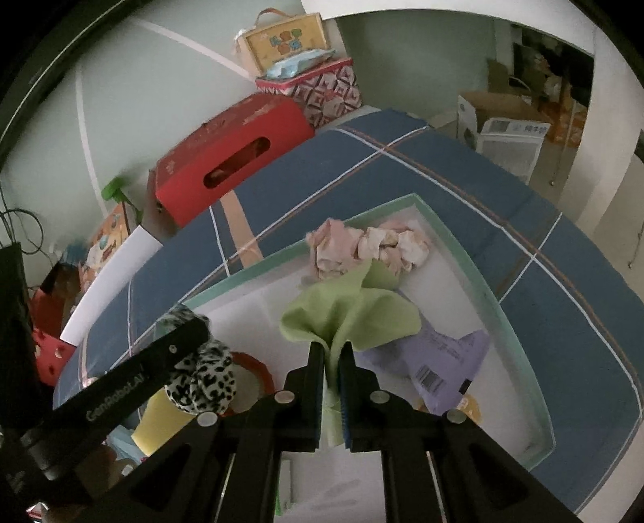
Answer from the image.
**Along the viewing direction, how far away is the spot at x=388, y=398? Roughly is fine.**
7 centimeters

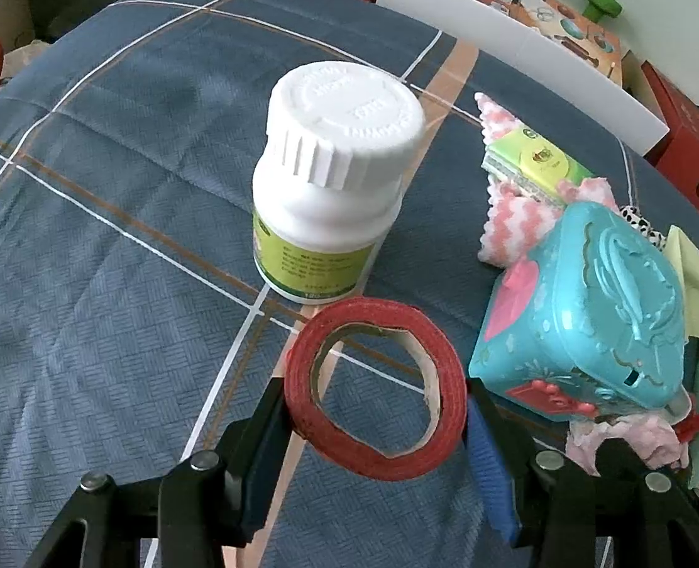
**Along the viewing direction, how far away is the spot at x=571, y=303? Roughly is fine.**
12 centimeters

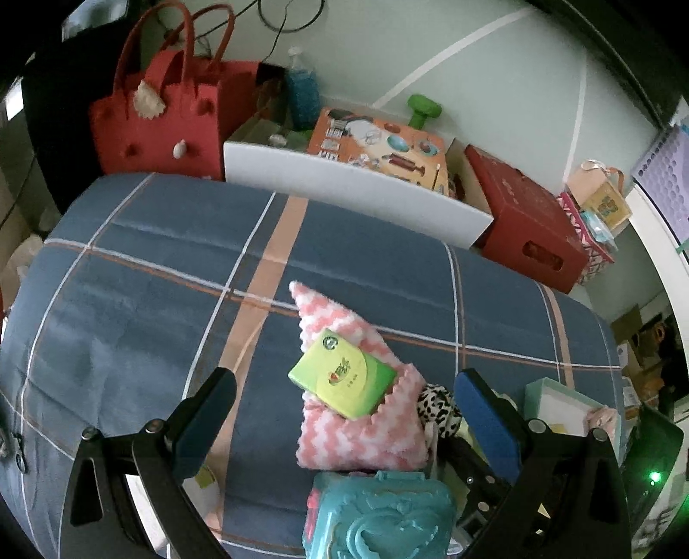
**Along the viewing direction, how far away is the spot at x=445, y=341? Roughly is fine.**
26 centimeters

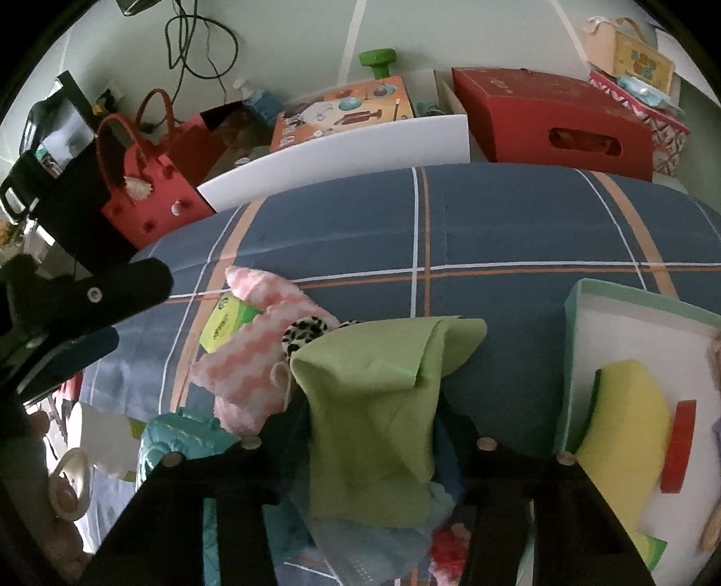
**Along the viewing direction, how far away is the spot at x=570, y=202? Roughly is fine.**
19 centimeters

